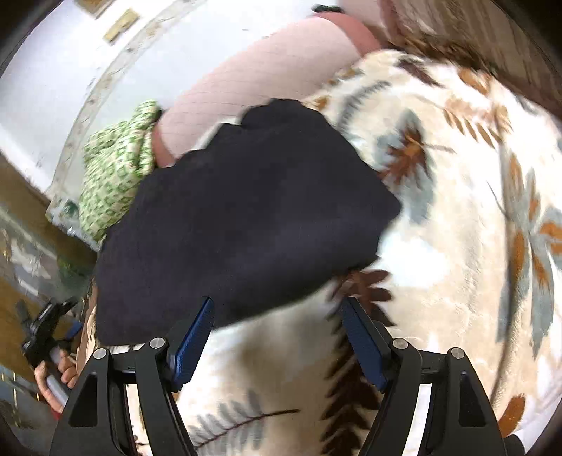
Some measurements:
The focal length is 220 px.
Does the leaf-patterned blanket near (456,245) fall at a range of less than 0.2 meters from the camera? Yep
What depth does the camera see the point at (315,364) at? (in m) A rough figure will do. Depth: 0.15 meters.
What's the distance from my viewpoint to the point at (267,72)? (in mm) I'd estimate 448 millimeters.
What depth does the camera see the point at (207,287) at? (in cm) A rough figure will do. It's about 16 centimeters away.
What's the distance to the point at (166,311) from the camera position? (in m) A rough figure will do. I'd say 0.18 meters.
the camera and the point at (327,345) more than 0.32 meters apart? Nope
